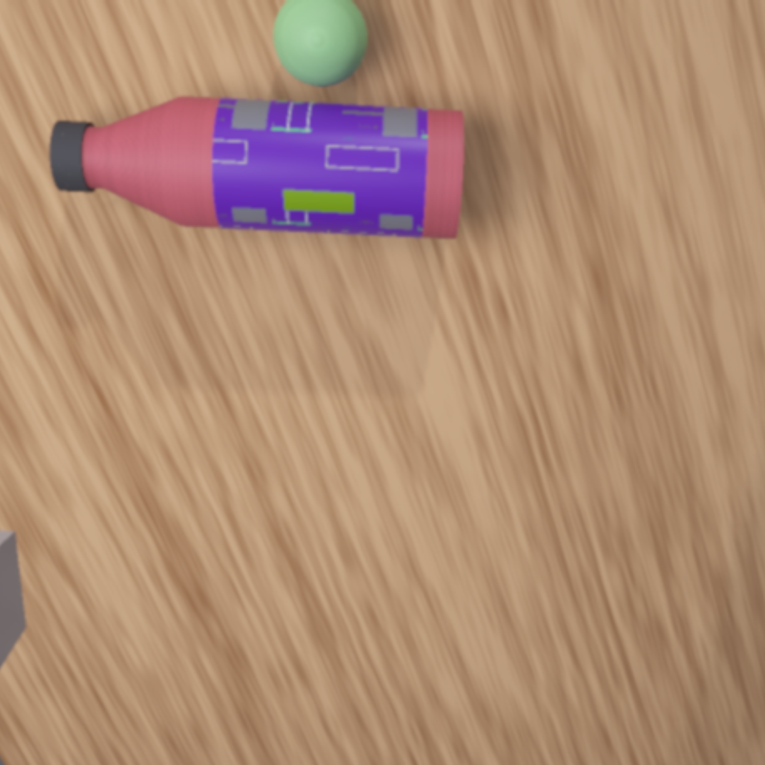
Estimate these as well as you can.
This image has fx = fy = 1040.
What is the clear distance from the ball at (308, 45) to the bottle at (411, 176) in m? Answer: Approximately 0.007 m
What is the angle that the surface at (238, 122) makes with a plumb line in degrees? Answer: Approximately 42°
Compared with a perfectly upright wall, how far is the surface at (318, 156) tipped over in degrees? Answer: Approximately 70°
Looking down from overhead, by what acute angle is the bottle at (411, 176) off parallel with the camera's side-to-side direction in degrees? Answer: Approximately 2°
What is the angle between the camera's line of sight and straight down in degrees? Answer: Approximately 21°
